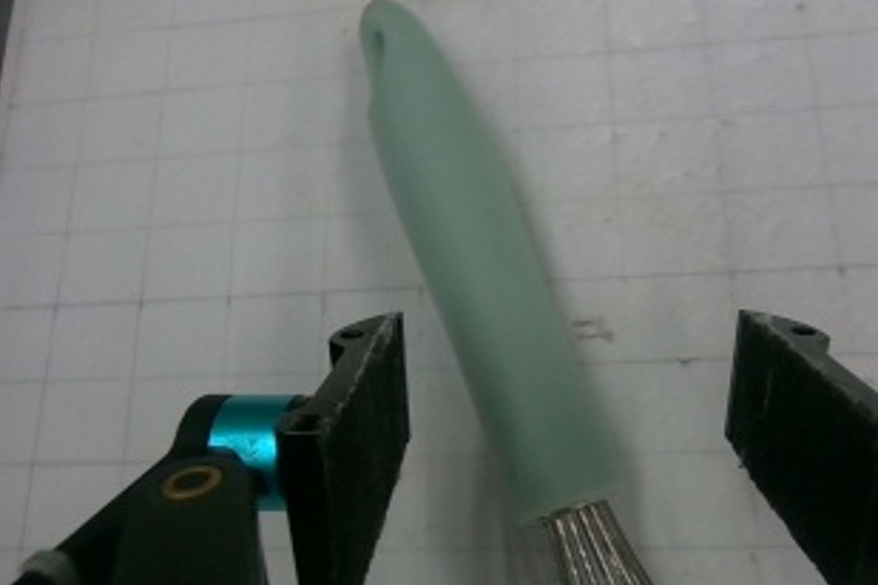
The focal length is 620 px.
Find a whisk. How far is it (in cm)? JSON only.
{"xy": [441, 160], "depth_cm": 13.0}
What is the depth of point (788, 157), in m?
0.142
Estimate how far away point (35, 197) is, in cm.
16.4
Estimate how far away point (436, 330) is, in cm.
14.3
